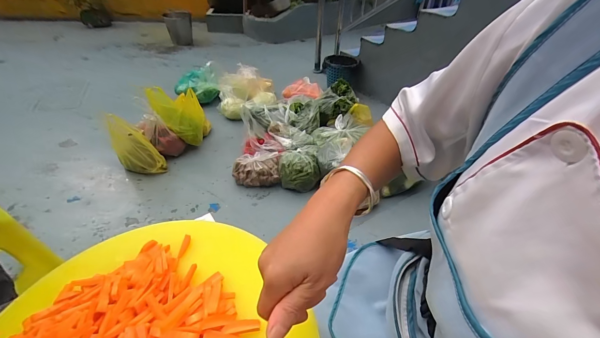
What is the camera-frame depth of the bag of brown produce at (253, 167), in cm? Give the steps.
Opposite edges: (232, 169), (278, 169)
Actual span across the view ≈ 25.2 cm
Span in the image = 278 - 232 = 46 px
Focal length ≈ 290 px
Distance = focal length × actual span / span in the image = 290 × 25.2 / 46 = 158.9 cm
